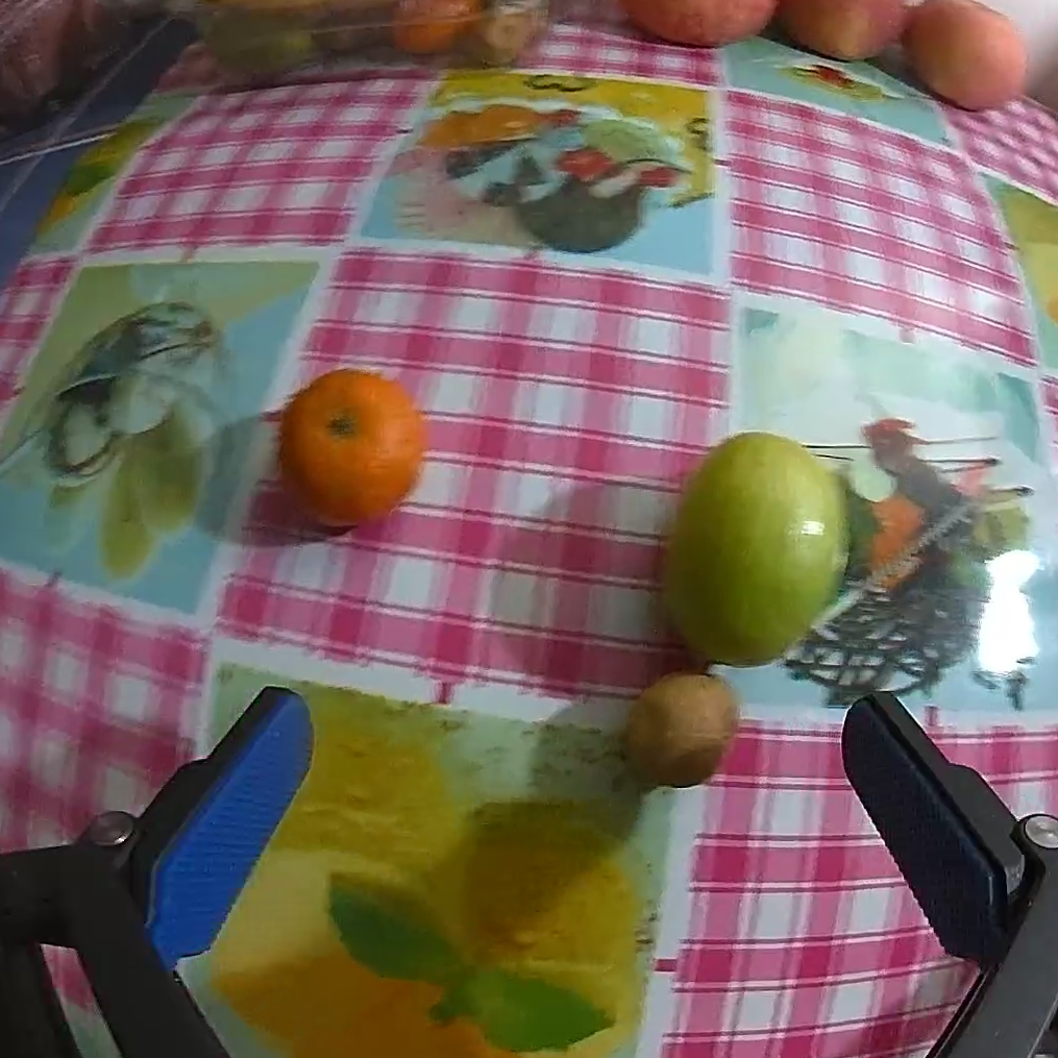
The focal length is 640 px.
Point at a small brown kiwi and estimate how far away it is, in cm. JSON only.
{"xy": [679, 728], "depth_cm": 12.1}
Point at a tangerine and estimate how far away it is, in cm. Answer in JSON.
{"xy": [349, 436], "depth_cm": 13.3}
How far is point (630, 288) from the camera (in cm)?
18.2
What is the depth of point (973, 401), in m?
0.177
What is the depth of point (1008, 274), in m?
0.199
